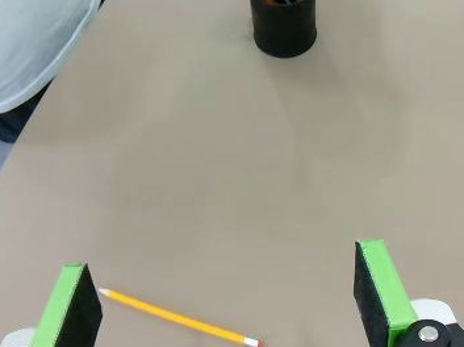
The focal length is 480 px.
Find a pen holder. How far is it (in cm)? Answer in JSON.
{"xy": [284, 7], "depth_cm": 51.0}
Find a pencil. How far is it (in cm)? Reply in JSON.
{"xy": [179, 321], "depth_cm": 46.1}
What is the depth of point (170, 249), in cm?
50.3
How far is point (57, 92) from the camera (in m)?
0.63
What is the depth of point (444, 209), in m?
0.47
